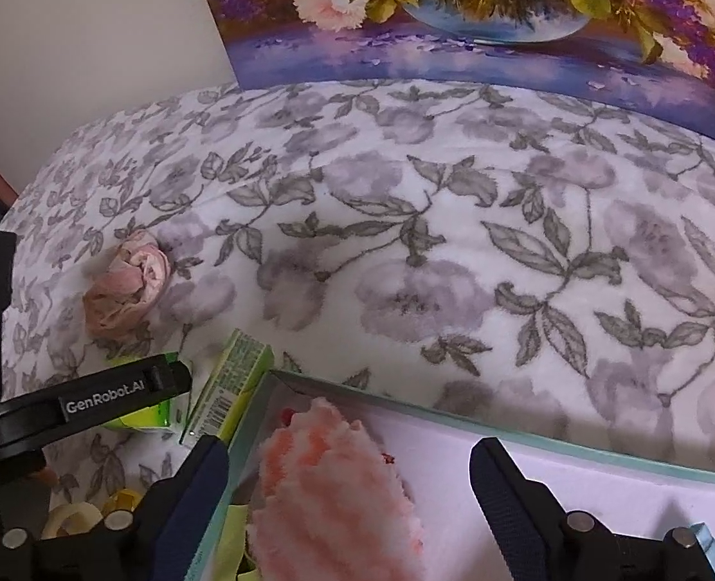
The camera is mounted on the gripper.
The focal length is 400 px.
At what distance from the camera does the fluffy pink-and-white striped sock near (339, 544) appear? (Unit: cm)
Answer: 11.7 cm
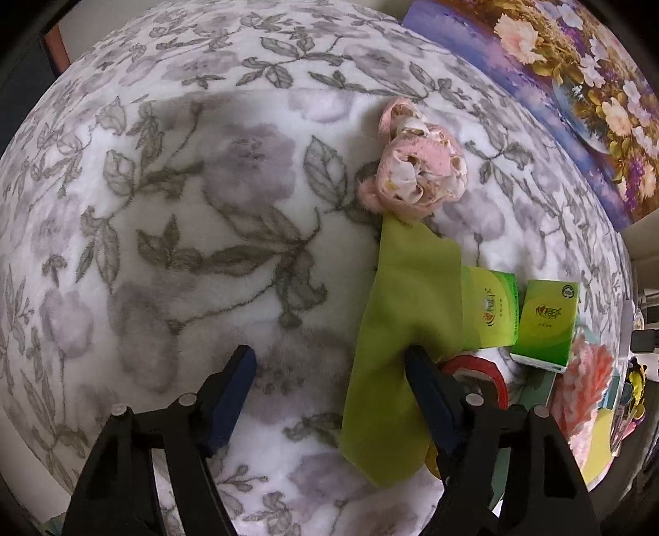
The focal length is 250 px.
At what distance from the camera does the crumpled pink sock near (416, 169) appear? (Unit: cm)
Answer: 12.2 cm
